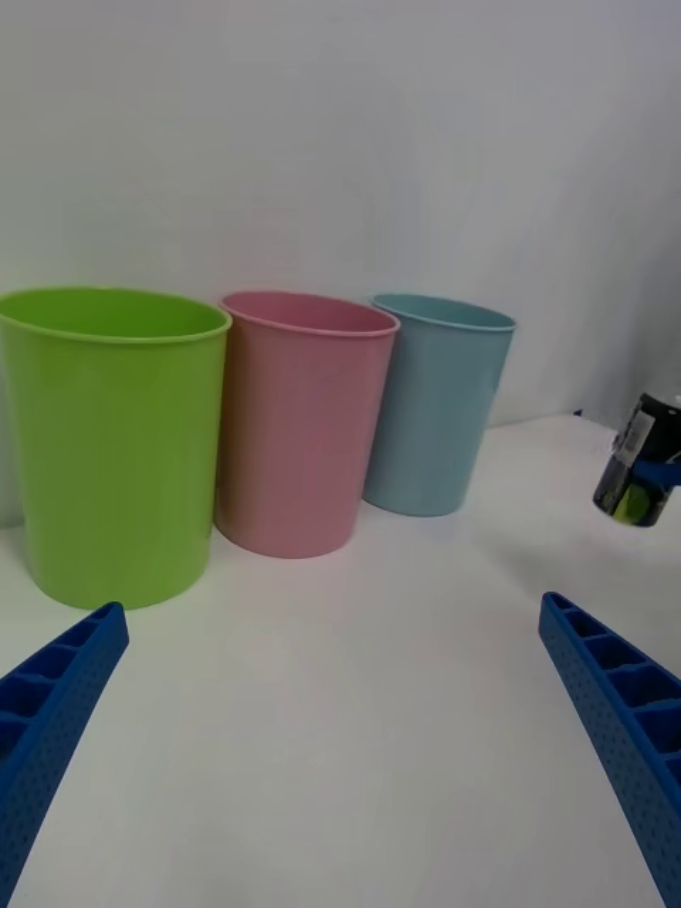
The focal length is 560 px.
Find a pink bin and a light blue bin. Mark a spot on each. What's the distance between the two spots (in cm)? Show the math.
Pink bin: at (301, 399), depth ~ 46.7 cm
Light blue bin: at (443, 376), depth ~ 57.1 cm
Difference across the image ~ 14.2 cm
Depth difference = 57.1 - 46.7 = 10.4 cm
Distance = sqrt(difference across the image**2 + depth difference**2) = sqrt(14.2**2 + 10.4**2) = 17.6 cm
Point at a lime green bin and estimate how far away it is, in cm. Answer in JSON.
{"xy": [114, 427], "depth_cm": 37.9}
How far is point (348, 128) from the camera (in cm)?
56.5
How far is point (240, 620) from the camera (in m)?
0.45
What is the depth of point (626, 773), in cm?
10.3
